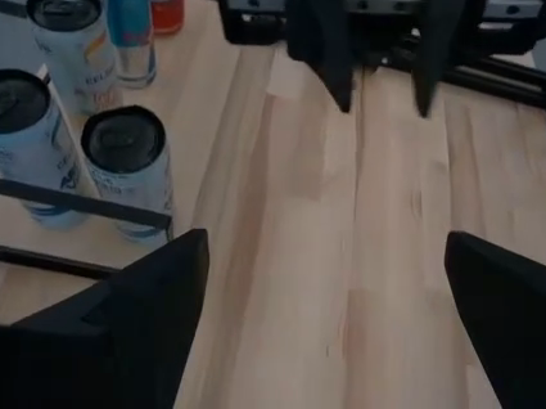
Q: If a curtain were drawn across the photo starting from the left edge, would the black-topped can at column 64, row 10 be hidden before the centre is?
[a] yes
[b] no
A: [a]
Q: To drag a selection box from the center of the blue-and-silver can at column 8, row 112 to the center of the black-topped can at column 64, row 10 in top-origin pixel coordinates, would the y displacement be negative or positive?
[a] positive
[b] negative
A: [b]
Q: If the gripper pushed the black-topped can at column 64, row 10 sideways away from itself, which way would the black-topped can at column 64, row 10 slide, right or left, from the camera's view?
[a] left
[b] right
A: [a]
